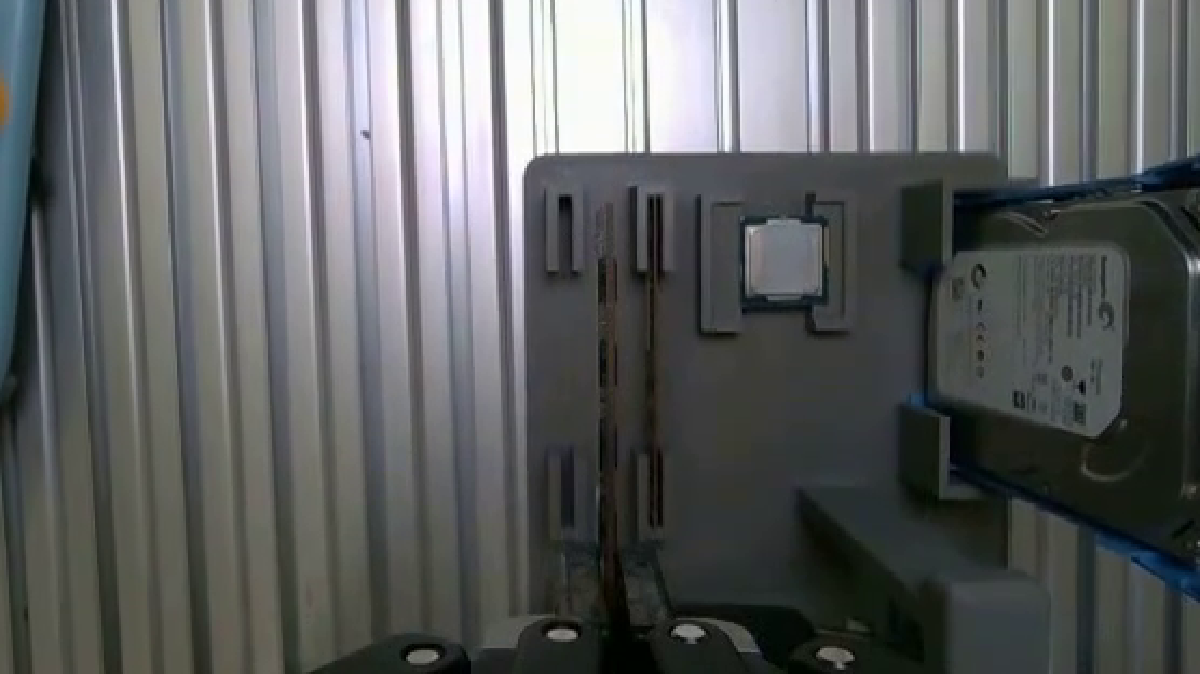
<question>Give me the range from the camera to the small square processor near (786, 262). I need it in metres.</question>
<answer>I'd say 0.350 m.</answer>
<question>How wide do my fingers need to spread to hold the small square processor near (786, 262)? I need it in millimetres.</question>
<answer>I'd put it at 33 mm.</answer>
